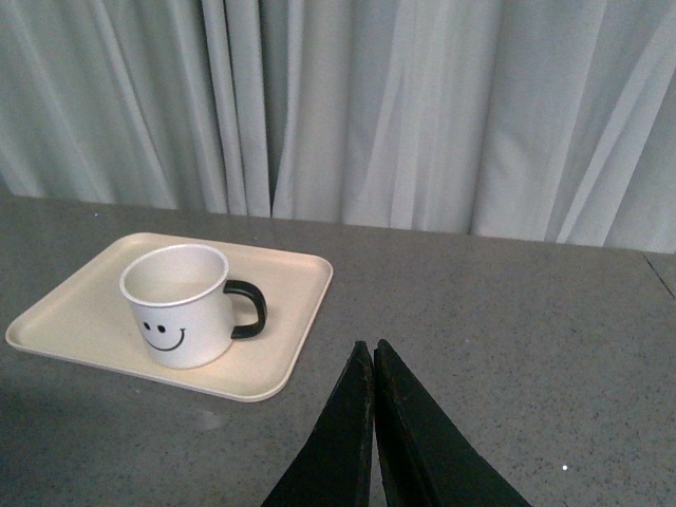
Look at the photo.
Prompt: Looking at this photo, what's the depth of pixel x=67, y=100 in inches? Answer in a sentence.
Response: In camera coordinates, pixel x=67, y=100 has a depth of 24.5 in.

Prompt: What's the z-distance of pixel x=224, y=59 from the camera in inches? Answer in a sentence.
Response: Looking through the camera, pixel x=224, y=59 is about 21.1 in away.

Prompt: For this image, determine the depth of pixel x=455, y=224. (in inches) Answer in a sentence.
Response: The z-distance from the camera to pixel x=455, y=224 is 25.0 in.

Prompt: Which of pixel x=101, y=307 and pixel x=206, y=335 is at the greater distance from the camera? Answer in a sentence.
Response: Between pixel x=206, y=335 and pixel x=101, y=307, the one that lies farther from the camera is pixel x=101, y=307.

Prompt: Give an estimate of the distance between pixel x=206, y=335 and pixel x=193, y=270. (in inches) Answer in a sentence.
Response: A straight line from pixel x=206, y=335 to pixel x=193, y=270 would be 3.1 in long.

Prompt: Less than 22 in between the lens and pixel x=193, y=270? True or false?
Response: True.

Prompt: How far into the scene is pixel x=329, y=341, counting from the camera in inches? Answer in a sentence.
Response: The estimated depth of pixel x=329, y=341 from the camera is 17.1 in.

